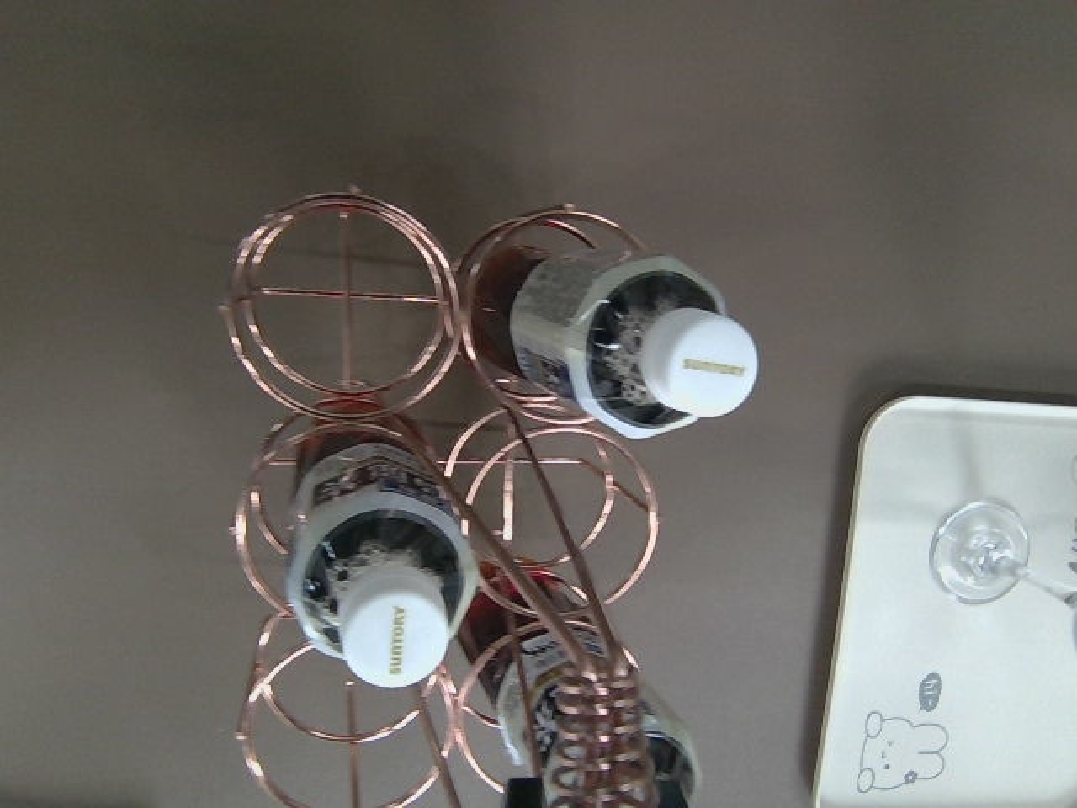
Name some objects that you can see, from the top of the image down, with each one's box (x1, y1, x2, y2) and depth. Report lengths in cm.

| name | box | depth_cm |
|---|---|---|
| copper wire bottle rack | [222, 189, 658, 808] | 44.6 |
| plastic bottle | [471, 246, 757, 438] | 26.3 |
| white tray | [814, 397, 1077, 808] | 53.1 |
| clear wine glass | [929, 500, 1077, 645] | 51.7 |

